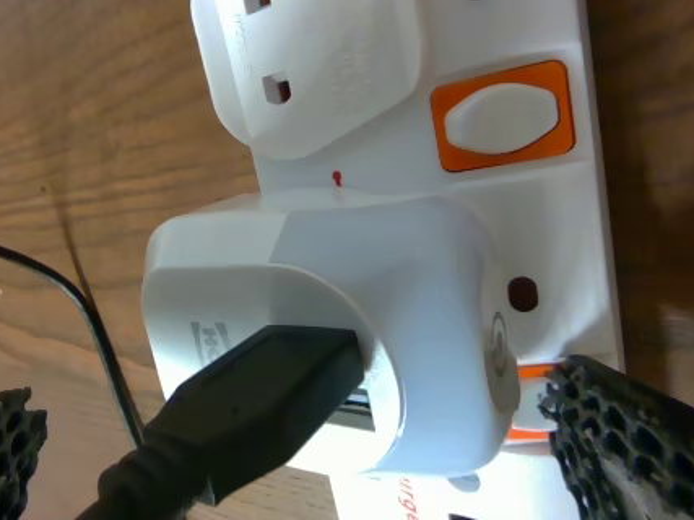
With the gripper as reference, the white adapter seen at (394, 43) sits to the right.
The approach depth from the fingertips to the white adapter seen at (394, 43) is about 0.9 inches.
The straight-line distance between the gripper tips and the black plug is 1.6 inches.
